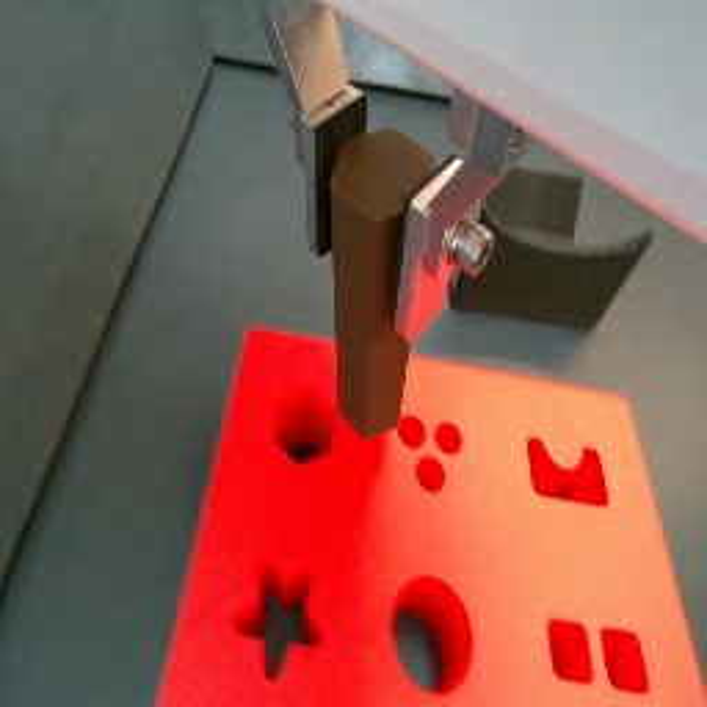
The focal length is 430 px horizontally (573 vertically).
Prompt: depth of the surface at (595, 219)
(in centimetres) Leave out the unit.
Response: 41.6

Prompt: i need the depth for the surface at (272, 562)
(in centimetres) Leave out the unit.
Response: 19.6

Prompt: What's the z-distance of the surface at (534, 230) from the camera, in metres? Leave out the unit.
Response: 0.387

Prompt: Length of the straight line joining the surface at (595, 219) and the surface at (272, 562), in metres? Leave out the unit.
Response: 0.392

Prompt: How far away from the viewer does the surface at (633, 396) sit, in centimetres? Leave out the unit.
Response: 32.3

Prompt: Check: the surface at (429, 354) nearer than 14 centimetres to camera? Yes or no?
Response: no

